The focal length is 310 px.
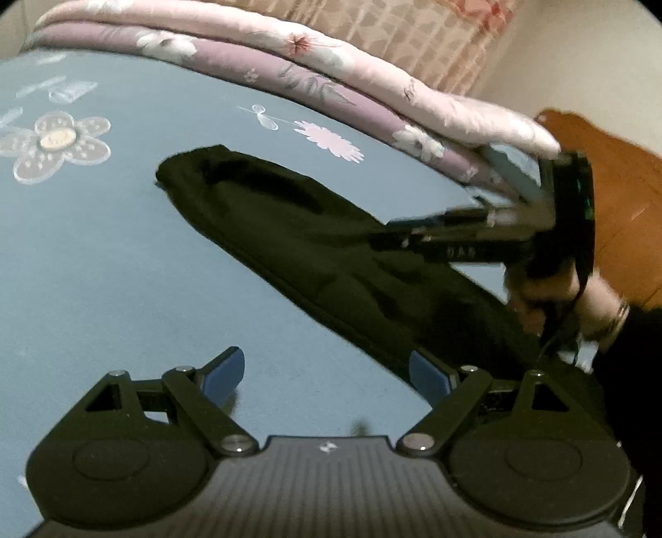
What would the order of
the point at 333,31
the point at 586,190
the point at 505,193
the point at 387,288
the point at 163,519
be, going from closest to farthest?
the point at 163,519 → the point at 586,190 → the point at 387,288 → the point at 505,193 → the point at 333,31

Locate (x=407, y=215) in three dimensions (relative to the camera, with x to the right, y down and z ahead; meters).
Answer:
(0.122, -0.101, 0.469)

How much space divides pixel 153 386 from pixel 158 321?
100 millimetres

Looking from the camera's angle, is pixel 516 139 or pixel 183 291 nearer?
pixel 183 291

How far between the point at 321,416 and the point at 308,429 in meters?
0.014

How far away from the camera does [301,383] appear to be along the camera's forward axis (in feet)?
0.649

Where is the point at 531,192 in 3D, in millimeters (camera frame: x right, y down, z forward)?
(668, -288, 836)

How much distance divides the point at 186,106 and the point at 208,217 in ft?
1.015

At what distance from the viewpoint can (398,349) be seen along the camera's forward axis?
0.822 feet

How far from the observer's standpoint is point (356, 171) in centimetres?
50.1

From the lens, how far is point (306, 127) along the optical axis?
22.16 inches

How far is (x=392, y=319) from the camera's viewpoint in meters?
0.274

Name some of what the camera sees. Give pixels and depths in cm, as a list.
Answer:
- blue bedsheet (103,269): 17.6 cm

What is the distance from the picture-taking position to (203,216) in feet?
0.822

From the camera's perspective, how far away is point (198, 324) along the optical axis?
19.0cm

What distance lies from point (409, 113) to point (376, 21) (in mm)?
1596

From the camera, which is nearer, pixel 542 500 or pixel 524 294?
pixel 542 500

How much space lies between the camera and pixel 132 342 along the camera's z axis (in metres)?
0.157
